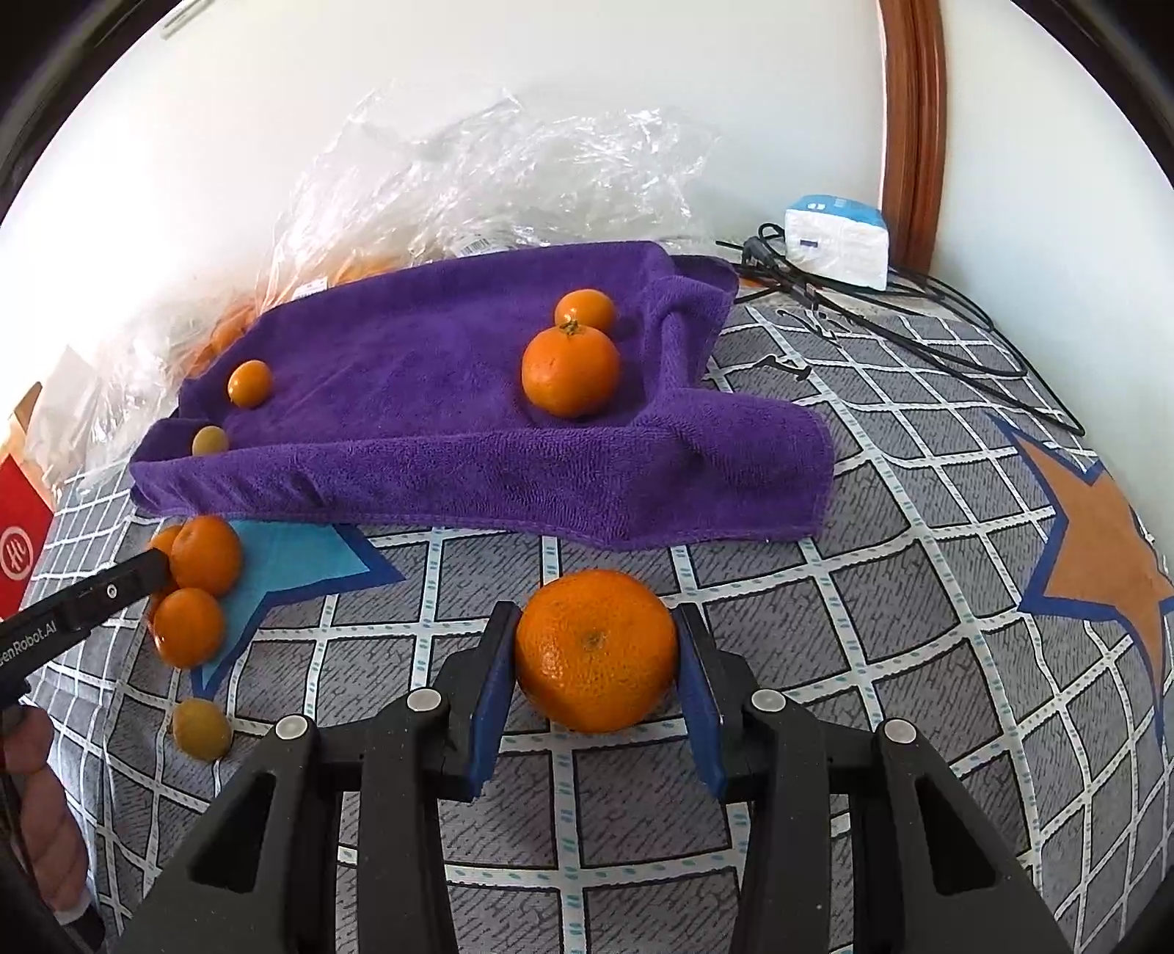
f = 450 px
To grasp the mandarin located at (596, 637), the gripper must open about 3.7 centimetres.
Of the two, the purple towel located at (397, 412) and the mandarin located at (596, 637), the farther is the purple towel.
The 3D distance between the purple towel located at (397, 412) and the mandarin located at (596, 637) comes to 16.9 centimetres.
